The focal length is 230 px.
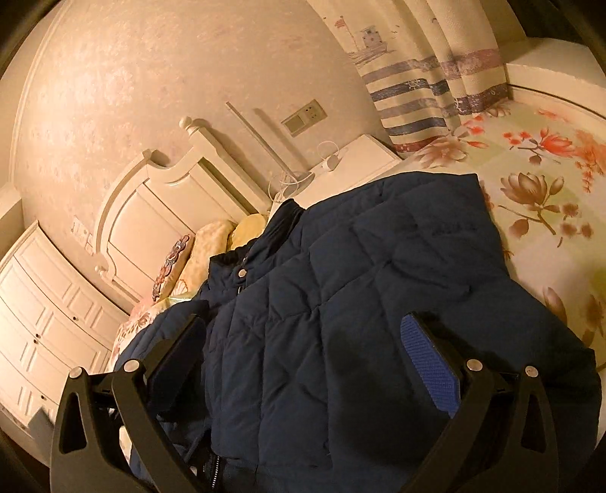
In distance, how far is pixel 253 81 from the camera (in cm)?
75.3

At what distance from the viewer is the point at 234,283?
0.310 meters

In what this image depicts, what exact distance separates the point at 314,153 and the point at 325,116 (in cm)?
17.4

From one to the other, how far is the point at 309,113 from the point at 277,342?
92.7 centimetres

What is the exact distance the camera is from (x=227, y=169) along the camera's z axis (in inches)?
36.90

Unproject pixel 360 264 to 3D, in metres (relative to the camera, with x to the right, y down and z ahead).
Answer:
(0.043, 0.010, 0.177)

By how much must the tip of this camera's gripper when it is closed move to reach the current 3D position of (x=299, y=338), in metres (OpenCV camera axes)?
(-0.005, 0.030, 0.041)

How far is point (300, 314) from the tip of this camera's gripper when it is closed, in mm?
59

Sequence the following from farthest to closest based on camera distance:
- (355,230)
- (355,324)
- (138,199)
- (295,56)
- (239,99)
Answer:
(138,199)
(239,99)
(295,56)
(355,230)
(355,324)

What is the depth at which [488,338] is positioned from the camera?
3.12 inches

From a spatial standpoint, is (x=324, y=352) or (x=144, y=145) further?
(x=144, y=145)

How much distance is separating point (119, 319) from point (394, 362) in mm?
2524

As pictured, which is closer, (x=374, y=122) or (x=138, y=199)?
(x=374, y=122)

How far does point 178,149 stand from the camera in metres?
0.917

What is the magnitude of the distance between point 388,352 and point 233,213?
1077 millimetres

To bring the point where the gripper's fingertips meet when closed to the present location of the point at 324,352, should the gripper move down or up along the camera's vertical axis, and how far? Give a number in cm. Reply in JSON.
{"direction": "down", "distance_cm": 3.3}

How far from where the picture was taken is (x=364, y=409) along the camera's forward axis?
0.098 meters

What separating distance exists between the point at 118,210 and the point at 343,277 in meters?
1.446

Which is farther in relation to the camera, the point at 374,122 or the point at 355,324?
the point at 374,122

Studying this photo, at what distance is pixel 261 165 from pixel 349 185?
50.1 centimetres

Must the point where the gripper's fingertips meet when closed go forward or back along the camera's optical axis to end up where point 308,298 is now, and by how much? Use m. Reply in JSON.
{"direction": "forward", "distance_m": 0.065}

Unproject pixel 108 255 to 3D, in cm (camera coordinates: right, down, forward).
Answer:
(-144.6, 3.3, 126.6)

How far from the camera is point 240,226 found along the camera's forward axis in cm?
103.2

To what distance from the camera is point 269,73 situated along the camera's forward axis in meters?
0.733

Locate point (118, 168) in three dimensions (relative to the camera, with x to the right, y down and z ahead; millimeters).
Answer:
(-1045, -461, 941)

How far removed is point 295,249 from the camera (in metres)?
0.263

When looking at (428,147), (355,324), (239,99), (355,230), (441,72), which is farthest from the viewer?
(239,99)
